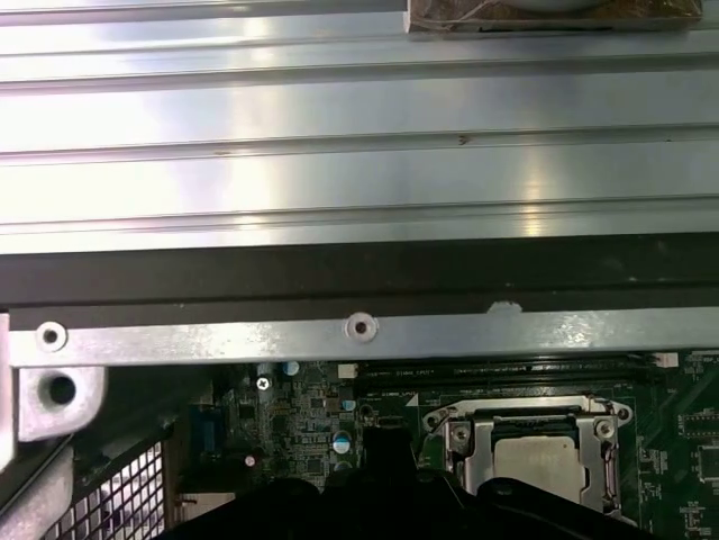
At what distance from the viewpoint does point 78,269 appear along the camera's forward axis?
0.232 feet

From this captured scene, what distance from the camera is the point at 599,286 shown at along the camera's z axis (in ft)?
0.230

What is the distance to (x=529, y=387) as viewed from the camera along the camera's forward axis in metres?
0.217

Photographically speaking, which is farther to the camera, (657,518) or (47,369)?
(657,518)

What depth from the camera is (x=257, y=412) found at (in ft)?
0.715

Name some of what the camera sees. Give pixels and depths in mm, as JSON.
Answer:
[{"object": "closed socket cover", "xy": [481, 453], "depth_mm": 211}]

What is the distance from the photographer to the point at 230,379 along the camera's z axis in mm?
219

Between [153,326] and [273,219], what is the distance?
18.3 cm

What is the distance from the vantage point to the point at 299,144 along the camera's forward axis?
249mm

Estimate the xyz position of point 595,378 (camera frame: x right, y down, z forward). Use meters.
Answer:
(0.117, 0.051, 0.216)

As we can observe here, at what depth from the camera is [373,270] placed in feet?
0.231

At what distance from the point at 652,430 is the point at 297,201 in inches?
8.51

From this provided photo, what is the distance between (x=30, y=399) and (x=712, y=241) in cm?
11.3

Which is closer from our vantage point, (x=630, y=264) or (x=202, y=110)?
(x=630, y=264)

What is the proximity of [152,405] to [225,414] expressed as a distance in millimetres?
89

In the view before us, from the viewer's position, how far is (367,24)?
9.73 inches

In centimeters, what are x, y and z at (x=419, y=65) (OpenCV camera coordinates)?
(3.5, -11.7, 24.8)
